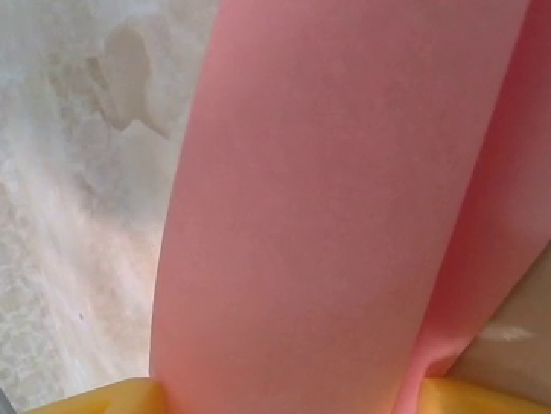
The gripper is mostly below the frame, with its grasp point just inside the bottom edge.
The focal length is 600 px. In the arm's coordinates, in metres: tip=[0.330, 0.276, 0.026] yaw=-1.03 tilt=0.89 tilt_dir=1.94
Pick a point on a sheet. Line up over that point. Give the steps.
Sheet: at (364, 113)
Going straight down, the gripper lands at: (292, 406)
Gap right in the image ~ 0.010 m
Gap up in the image ~ 0.048 m
Image right, in the arm's axes = (cos(yaw), sin(yaw)) = (cos(-1.03), sin(-1.03)) = (0.515, -0.857)
Image up, in the arm's axes = (-sin(yaw), cos(yaw)) = (0.857, 0.515)
Move = gap right * image right + gap up * image up = 0.010 * (0.515, -0.857) + 0.048 * (0.857, 0.515) = (0.046, 0.016) m
New position = tip + move = (0.330, 0.276) + (0.046, 0.016) = (0.376, 0.292) m
Length of the move = sqrt(0.046**2 + 0.016**2) = 0.049 m
Lined up before the move (within 0.02 m)? 0.049 >= 0.02, so no
